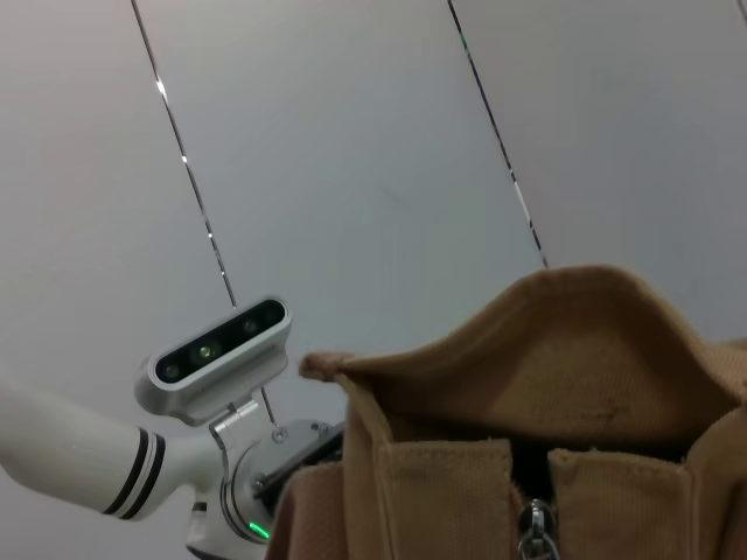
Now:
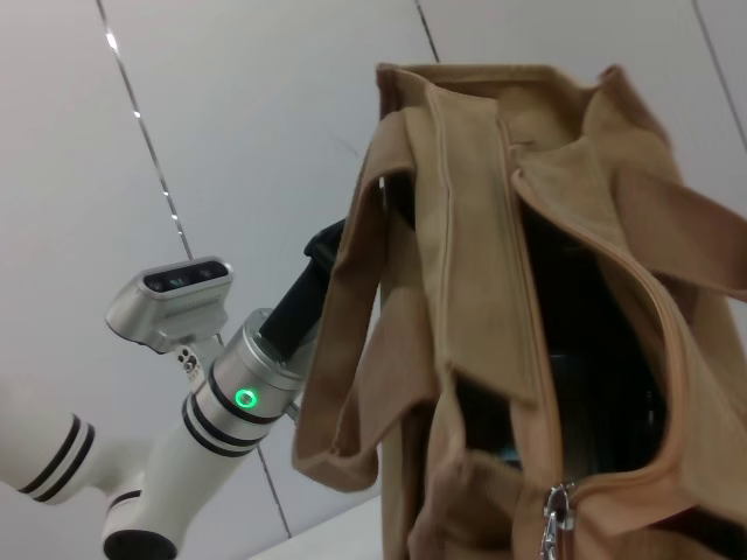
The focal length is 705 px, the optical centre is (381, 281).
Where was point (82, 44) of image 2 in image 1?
[131, 91]
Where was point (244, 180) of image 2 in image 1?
[288, 224]
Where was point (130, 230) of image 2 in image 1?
[173, 275]
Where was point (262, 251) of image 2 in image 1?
[304, 296]
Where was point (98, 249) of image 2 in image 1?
[141, 293]
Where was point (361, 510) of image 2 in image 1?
out of view
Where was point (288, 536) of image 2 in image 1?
out of view
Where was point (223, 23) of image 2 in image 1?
[271, 68]
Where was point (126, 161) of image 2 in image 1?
[172, 206]
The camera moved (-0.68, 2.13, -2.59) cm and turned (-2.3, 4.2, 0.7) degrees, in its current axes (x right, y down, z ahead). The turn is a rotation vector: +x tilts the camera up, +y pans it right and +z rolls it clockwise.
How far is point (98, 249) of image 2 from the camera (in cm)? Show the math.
Match in image 1: (141, 293)
Lens distortion: small
Without the rotation = (141, 293) rotated by (2.3, -4.2, -0.7) degrees = (82, 268)
Parallax in y = 268 − 249 = 19 px
Pixels from centre = 268 − 281 = -13 px
Depth = (focal length × move down − pixels from centre × move ahead) / parallax = (705 × 2.13 − (-13) × (-2.59)) / 19 = (1501.65 − 33.67) / 19 = 1467.98 / 19 = 77.3 cm
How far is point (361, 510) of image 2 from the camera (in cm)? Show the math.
Match in image 1: out of view, so can't triangulate
Depth ≈ 81.6 cm
